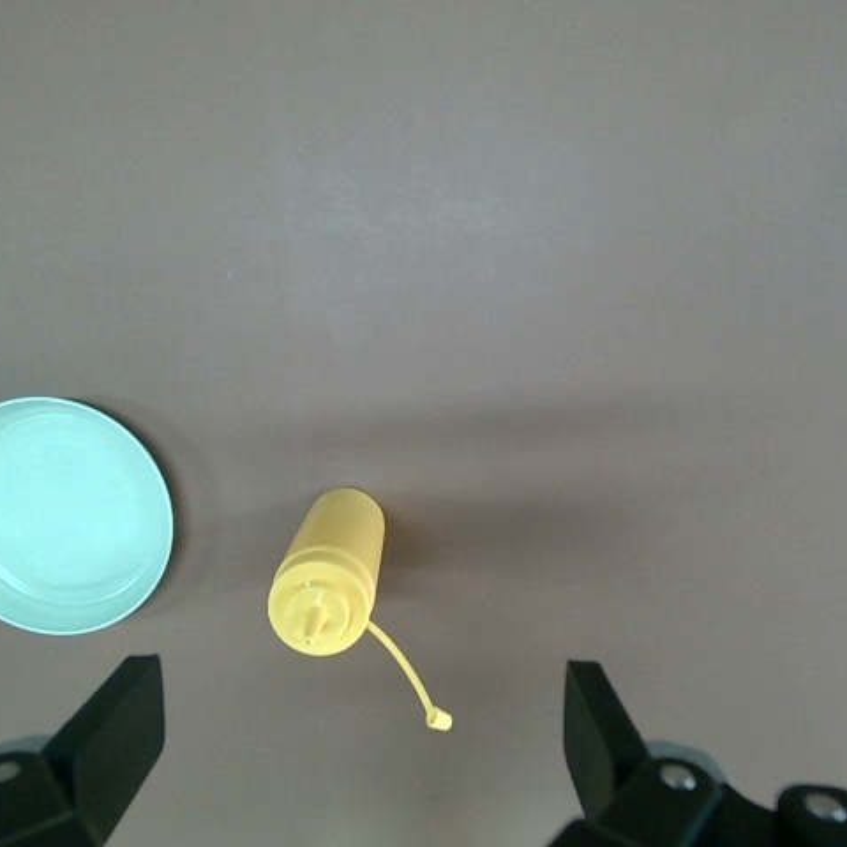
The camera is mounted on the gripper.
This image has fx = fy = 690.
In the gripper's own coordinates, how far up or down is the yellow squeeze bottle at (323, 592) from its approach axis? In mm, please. 63 millimetres down.
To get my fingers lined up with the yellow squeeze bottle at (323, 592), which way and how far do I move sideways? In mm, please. 40 millimetres left.
